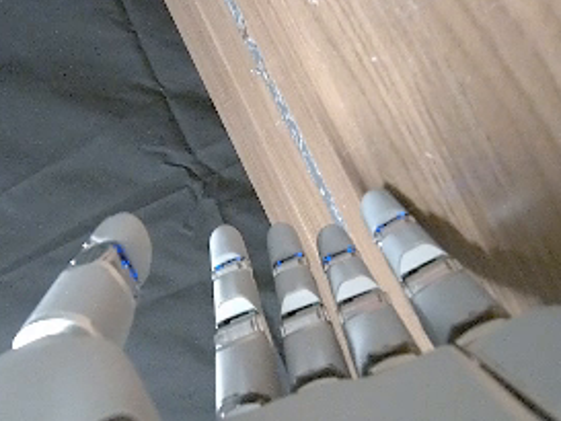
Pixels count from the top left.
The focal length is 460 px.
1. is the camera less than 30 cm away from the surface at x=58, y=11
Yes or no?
No
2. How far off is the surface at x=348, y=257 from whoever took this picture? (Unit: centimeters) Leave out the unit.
14.0
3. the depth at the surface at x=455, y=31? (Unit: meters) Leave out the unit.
0.114
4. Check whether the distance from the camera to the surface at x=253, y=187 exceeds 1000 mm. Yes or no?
No
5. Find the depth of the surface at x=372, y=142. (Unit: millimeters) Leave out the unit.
177
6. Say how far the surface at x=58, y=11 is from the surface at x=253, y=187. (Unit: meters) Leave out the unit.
0.290
